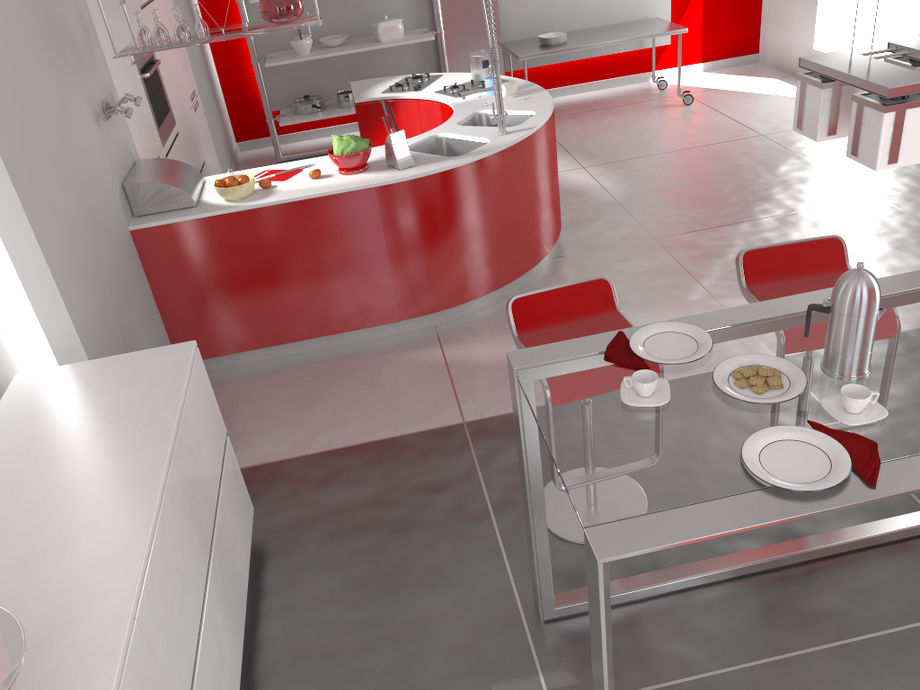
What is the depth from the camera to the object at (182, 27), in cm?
359.0
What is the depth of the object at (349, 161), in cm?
411.9
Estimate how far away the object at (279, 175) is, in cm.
422.5
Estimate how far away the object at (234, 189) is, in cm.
399.2
